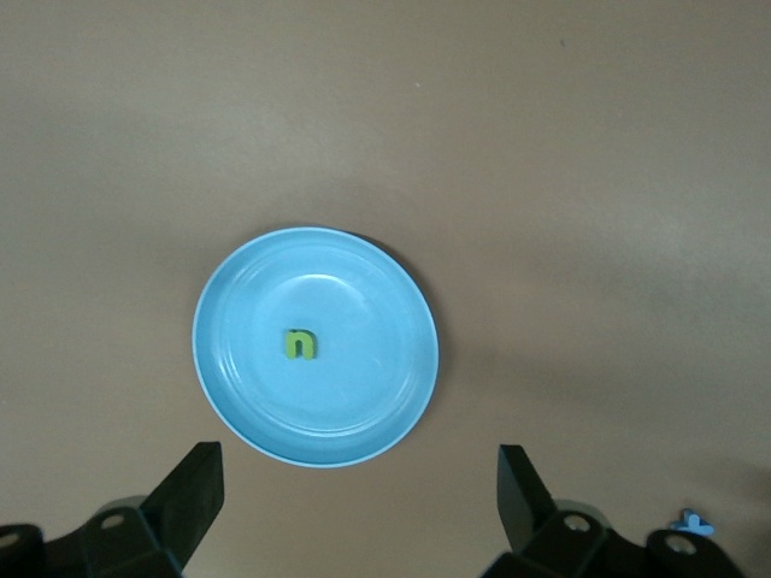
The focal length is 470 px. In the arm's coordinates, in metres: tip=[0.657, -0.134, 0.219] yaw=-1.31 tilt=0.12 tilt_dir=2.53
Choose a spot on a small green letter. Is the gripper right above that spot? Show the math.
Small green letter: at (301, 342)
Going straight down, the gripper lands at: (400, 328)
Gap right in the picture ≈ -0.083 m
Gap up in the picture ≈ -0.013 m
Picture right, in the arm's axes = (cos(yaw), sin(yaw)) = (cos(-1.31), sin(-1.31)) = (0.258, -0.966)
Picture up, in the arm's axes = (-sin(yaw), cos(yaw)) = (0.966, 0.258)
Move = gap right · picture right + gap up · picture up = -0.083 · (0.258, -0.966) + (-0.013) · (0.966, 0.258) = (-0.034, 0.077) m
Target = tip + move = (0.657, -0.134) + (-0.034, 0.077) = (0.623, -0.057) m
Distance to move = √((-0.034)² + 0.077²) = 0.084 m
Lined up (within 0.02 m)? 0.084 ≥ 0.02, so no
